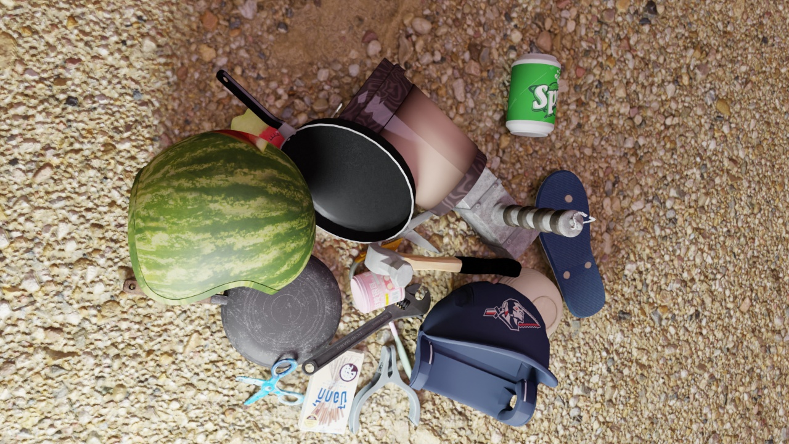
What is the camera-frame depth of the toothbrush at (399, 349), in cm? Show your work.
Edge pixels: (390, 322), (410, 377)
Physical size across the line of sight ≈ 10.7 cm
Size in pixels = √((410 − 390)² + (377 − 322)²) = 59 px
Focal length ≈ 570 px
Distance from the camera = focal length × physical size ÷ size in pixels = 570 × 10.7 ÷ 59 = 103.4 cm
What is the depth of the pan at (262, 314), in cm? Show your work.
Edge pixels: (225, 335), (340, 290)
Physical size across the line of sight ≈ 19.9 cm
Size in pixels = √((340 − 225)² + (335 − 290)²) = 123 px
Distance from the camera = focal length × physical size ÷ size in pixels = 570 × 19.9 ÷ 123 = 92.2 cm
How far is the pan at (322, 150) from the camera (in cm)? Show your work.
Edge pixels: (217, 73), (406, 227)
Physical size across the line of sight ≈ 36.8 cm
Size in pixels = √((406 − 217)² + (227 − 73)²) = 244 px
Distance from the camera = focal length × physical size ÷ size in pixels = 570 × 36.8 ÷ 244 = 86.0 cm
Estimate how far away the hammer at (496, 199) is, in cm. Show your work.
Edge pixels: (467, 191), (533, 241)
Physical size across the line of sight ≈ 13.4 cm
Size in pixels = √((533 − 467)² + (241 − 191)²) = 83 px
Distance from the camera = focal length × physical size ÷ size in pixels = 570 × 13.4 ÷ 83 = 92.0 cm
